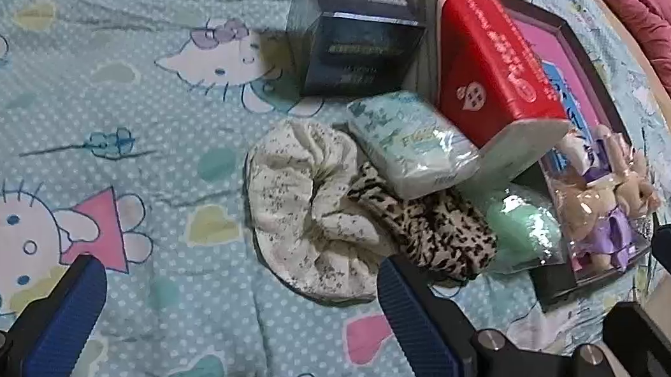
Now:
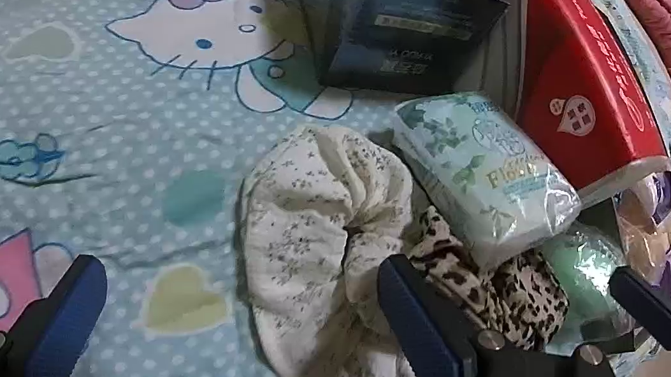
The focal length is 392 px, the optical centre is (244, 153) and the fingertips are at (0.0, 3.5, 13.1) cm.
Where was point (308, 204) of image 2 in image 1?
[287, 164]
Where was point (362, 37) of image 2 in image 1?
[325, 61]
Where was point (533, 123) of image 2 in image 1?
[448, 107]
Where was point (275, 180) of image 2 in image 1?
[265, 150]
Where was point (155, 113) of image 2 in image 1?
[191, 114]
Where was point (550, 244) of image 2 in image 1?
[478, 196]
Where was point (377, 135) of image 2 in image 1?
[339, 125]
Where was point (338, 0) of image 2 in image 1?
[306, 37]
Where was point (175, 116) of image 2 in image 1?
[203, 116]
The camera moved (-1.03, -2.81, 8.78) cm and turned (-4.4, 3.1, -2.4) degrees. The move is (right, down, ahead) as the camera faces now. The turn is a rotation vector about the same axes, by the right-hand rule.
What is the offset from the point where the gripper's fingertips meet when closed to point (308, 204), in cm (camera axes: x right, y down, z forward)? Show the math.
Match in image 1: (287, 164)
Lens distortion: small
Without the rotation = (287, 164) rotated by (4.4, -3.1, 2.4) degrees = (266, 135)
Parallax in y = 135 - 204 = -69 px
Pixels from centre = 135 - 153 = -18 px
Depth = (focal length * move down - pixels from centre * move ahead) / parallax = (392 * (-2.81) - (-18) * 8.78) / (-69) = (-1101.52 - (-158.04)) / (-69) = -943.48 / (-69) = 13.7 cm
Right of the camera = (x - centre x) * depth / focal length = (308 - 244) * 13.7 / 392 = 2.2 cm
Down from the camera = (y - centre y) * depth / focal length = (204 - 153) * 13.7 / 392 = 1.8 cm
From the fingertips = (right, down, depth) - fingertips = (2.2, 1.8, 13.7) - (0.0, 3.5, 13.1) = (2.2, -1.7, 0.6) cm
If I closed now, would that point be between the fingertips? maybe
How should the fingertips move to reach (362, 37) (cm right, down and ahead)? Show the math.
Match in image 1: (325, 61)
Lens distortion: too large to triangulate
Depth: about 16.1 cm
Right of the camera: about 5.2 cm
Down from the camera: about -5.1 cm
From the fingertips = (right, down, depth) - fingertips = (5.2, -5.1, 16.1) - (0.0, 3.5, 13.1) = (5.2, -8.6, 3.0) cm
If I closed now, would that point be between the fingertips? no
